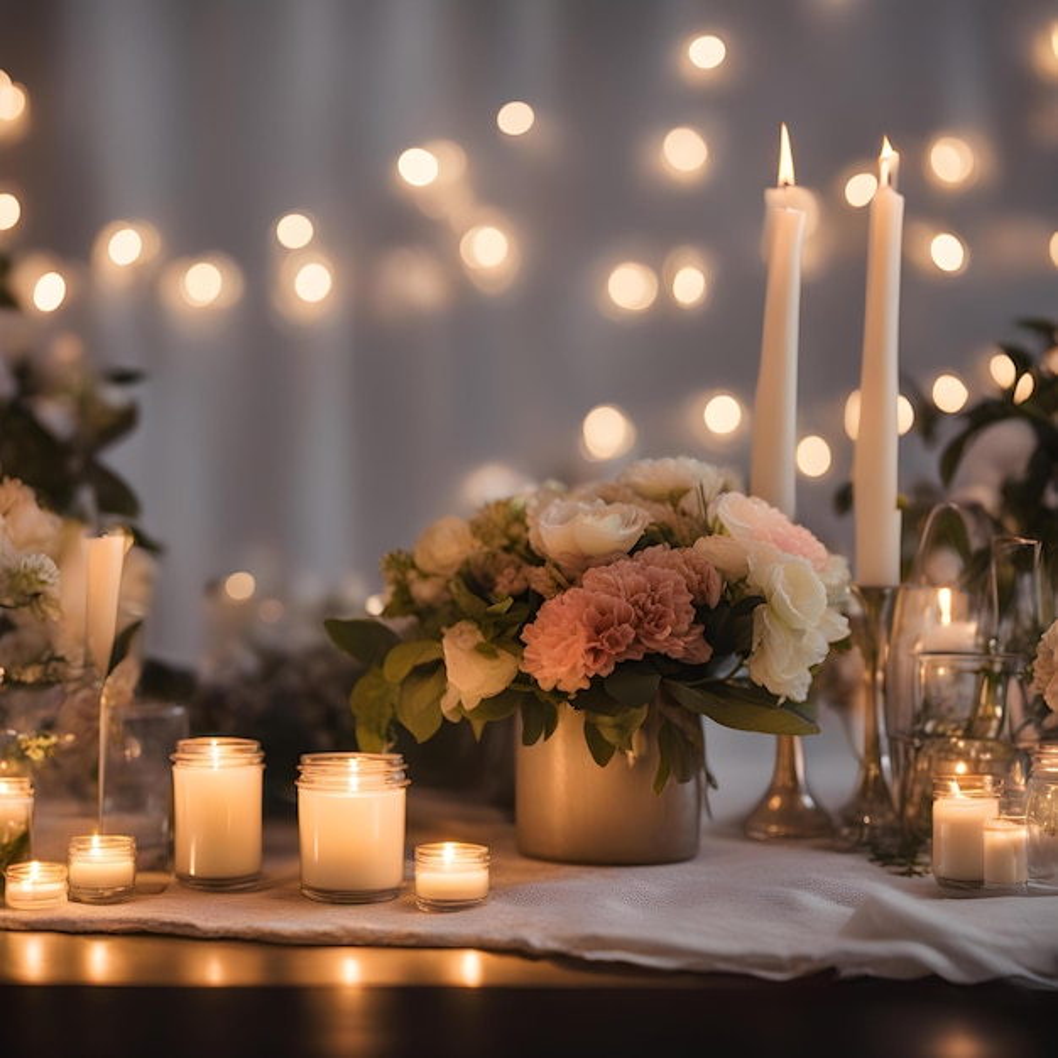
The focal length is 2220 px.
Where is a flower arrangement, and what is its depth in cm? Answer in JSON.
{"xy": [604, 616], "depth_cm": 118.6}
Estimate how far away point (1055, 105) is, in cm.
165.8
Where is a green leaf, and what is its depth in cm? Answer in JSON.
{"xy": [746, 708], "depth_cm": 121.4}
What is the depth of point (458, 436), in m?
1.633
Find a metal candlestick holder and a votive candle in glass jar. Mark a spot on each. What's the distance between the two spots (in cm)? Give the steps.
Metal candlestick holder: at (874, 758), depth ≈ 136.0 cm
Votive candle in glass jar: at (217, 812), depth ≈ 119.6 cm
Offset across the image ≈ 38.0 cm
Depth offset = 136.0 − 119.6 = 16.4 cm
Total distance = √(offset across the image² + depth offset²) = √(38.0² + 16.4²) = 41.4 cm
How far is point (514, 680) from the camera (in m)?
1.236
